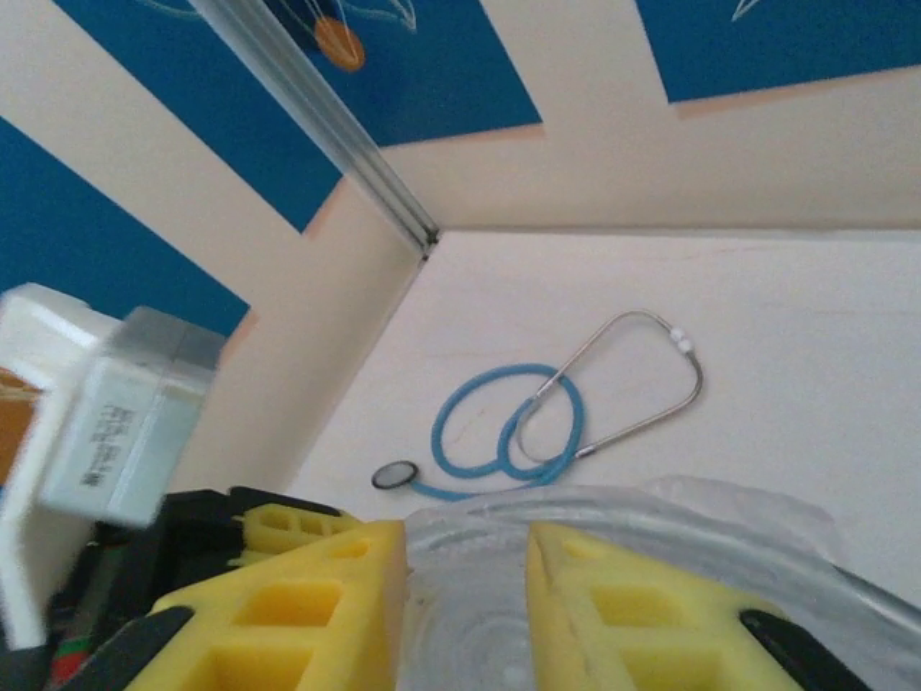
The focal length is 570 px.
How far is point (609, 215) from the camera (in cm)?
60.3
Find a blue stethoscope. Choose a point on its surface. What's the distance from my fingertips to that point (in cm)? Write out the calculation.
Where the fingertips would meet: at (465, 547), depth ≈ 9.4 cm
Blue stethoscope: at (397, 474), depth ≈ 55.4 cm
Ahead = object depth - fingertip depth = 55.4 - 9.4 = 46.0 cm
Right of the fingertips ≈ -6.0 cm
Down from the fingertips ≈ 9.2 cm
Total distance = √(ahead² + right² + down²) = √(46.0² + (-6.0)² + 9.2²) = 47.3 cm
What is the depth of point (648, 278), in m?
0.533
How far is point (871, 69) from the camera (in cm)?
36.4
